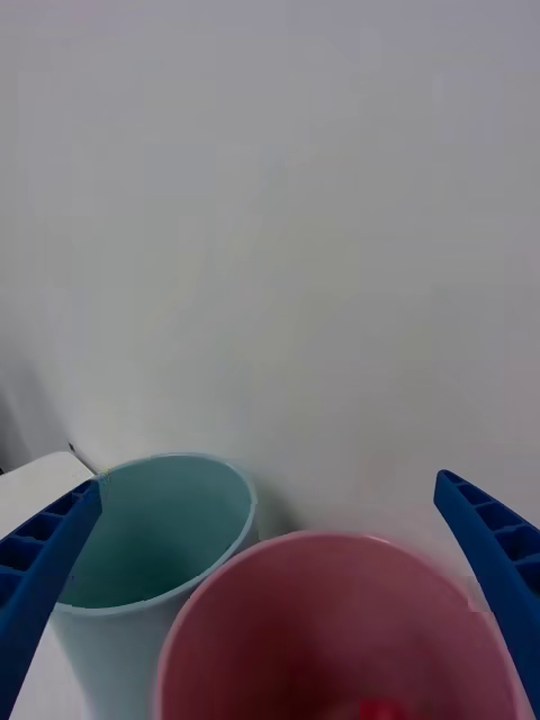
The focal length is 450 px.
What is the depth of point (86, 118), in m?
0.393
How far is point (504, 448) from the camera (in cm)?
21.1
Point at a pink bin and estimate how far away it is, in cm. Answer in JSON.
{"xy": [297, 626], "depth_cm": 29.0}
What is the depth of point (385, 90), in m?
0.195
